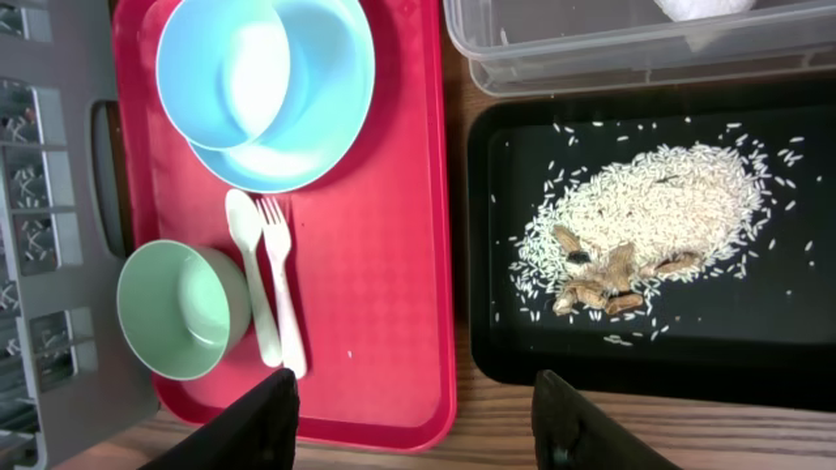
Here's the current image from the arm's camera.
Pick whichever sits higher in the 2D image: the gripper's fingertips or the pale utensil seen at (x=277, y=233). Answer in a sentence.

In the 2D image, the pale utensil seen at (x=277, y=233) appears higher than the gripper's fingertips.

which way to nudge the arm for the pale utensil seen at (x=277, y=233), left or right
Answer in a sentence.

The pale utensil seen at (x=277, y=233) is positioned to the gripper's left.

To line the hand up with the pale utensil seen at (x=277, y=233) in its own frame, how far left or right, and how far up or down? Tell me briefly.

It's 11.7 centimetres left and 7.7 centimetres down.

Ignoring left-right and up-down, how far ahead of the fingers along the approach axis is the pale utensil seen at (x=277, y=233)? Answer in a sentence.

The gripper's remaining advance to be level with the pale utensil seen at (x=277, y=233) is 25.5 centimetres.

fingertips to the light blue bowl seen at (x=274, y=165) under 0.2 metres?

nope

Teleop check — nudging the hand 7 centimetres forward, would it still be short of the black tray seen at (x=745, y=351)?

yep

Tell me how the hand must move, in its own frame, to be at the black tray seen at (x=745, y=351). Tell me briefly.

Shift 21.8 centimetres right, 11.5 centimetres down and 15.0 centimetres forward.

